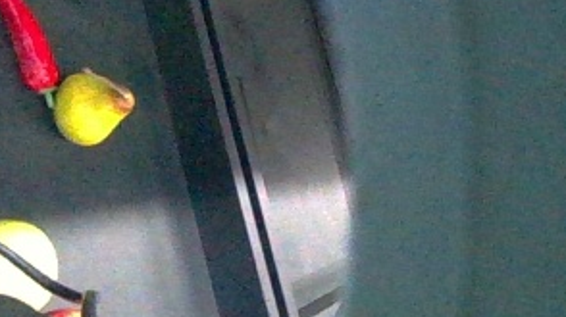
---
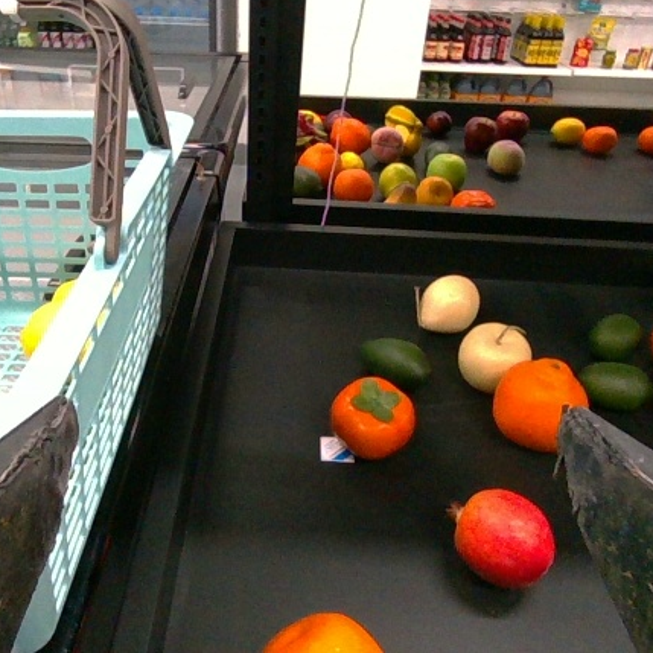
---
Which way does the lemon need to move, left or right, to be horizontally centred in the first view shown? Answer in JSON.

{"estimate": "right"}

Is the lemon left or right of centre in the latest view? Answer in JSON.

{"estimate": "right"}

